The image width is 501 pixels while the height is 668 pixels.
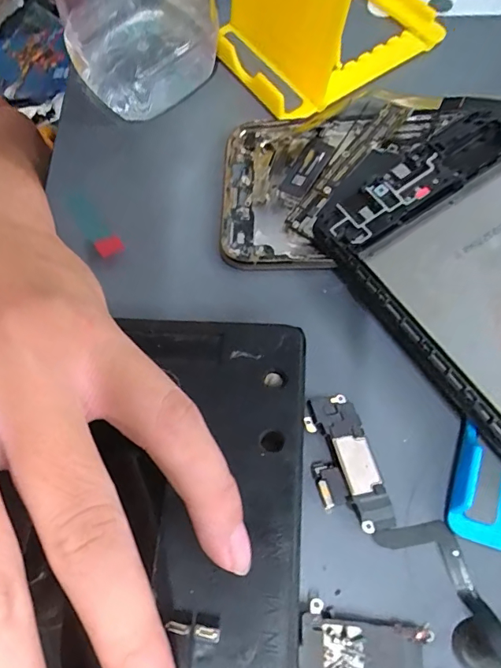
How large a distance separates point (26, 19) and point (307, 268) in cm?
90.1

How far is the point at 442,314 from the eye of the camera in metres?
0.159

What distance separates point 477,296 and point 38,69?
2.604 feet

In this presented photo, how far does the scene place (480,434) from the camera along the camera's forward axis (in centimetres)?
14.7

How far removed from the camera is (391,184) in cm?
17.8

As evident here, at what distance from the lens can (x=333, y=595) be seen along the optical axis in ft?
0.430

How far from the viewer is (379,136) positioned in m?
0.197

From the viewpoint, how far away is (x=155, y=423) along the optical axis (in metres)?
0.103

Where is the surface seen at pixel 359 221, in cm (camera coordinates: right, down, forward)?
(3.5, -3.7, 17.5)

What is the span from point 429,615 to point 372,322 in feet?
0.312

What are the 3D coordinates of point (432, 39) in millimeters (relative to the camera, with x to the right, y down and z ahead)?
(72, -120, 227)

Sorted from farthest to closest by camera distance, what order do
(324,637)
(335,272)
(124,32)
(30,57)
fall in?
(30,57) → (124,32) → (335,272) → (324,637)

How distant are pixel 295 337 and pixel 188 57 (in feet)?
0.504

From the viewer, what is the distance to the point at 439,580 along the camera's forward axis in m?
0.135

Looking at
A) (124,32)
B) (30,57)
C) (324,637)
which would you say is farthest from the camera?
(30,57)

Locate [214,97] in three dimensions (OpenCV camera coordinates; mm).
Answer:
(-20, -104, 220)

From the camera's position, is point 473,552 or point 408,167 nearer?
point 473,552

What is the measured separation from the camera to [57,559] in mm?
87

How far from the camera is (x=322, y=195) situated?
0.615 ft

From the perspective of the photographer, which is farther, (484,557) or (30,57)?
(30,57)

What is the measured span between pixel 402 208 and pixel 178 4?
0.146 metres

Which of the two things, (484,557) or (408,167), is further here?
(408,167)
